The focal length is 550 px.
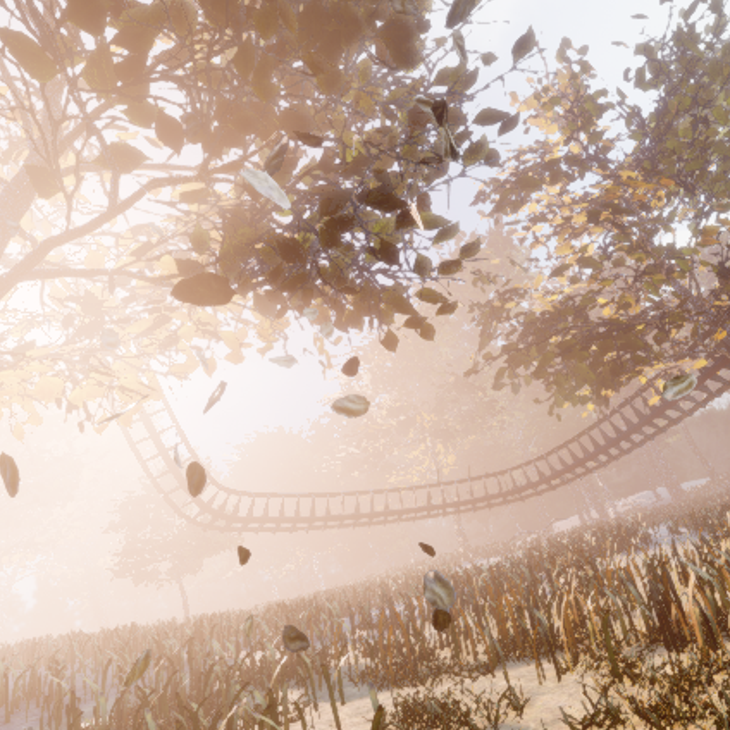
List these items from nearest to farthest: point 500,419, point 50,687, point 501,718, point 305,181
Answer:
point 501,718, point 305,181, point 50,687, point 500,419

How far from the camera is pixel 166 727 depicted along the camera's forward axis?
8800 mm

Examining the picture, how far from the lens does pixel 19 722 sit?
1124 centimetres

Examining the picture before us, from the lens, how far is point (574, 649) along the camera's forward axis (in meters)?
9.39

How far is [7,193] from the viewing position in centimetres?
665

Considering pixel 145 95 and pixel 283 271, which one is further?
pixel 283 271

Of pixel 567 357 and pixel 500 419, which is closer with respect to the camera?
pixel 567 357

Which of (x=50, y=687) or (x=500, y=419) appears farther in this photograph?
(x=500, y=419)

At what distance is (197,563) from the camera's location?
40.5m

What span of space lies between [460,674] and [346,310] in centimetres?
649

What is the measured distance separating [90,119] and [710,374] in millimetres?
22321

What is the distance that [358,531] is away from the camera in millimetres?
76164

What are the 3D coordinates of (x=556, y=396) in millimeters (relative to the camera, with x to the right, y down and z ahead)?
(8797, 1507, 24301)

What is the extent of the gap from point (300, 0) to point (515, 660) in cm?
1028

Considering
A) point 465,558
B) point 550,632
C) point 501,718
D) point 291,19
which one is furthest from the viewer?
point 465,558

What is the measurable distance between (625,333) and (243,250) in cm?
1389

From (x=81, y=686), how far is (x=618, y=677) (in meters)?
13.5

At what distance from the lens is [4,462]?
3.82 m

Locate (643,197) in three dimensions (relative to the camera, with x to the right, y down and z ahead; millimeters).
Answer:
(8039, -4762, 15600)

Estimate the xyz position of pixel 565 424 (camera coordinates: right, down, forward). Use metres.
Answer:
(24.61, 7.38, 64.81)

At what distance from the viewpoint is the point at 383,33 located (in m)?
5.24

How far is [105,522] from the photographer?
63.7m

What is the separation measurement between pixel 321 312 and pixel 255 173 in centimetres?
667
